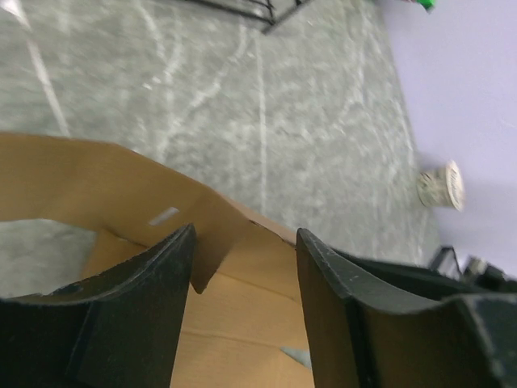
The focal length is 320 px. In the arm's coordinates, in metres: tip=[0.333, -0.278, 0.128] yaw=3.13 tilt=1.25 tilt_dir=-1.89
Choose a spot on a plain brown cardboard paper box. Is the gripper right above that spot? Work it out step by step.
Plain brown cardboard paper box: at (101, 187)
Where the gripper would land: (208, 238)
Offset right in the image: about -0.046 m
Offset up in the image: about 0.027 m
Image right, in the arm's axes = (cos(yaw), sin(yaw)) = (cos(3.13), sin(3.13)) = (-1.000, 0.012)
Image up, in the arm's axes = (-sin(yaw), cos(yaw)) = (-0.012, -1.000)
Move = offset right * image right + offset up * image up = -0.046 * (-1.000, 0.012) + 0.027 * (-0.012, -1.000) = (0.046, -0.028) m
Target = tip + move = (0.333, -0.278) + (0.046, -0.028) = (0.379, -0.306) m
Length of the move = sqrt(0.046^2 + (-0.028)^2) = 0.054 m
Lined up (within 0.02 m)? 0.054 >= 0.02, so no
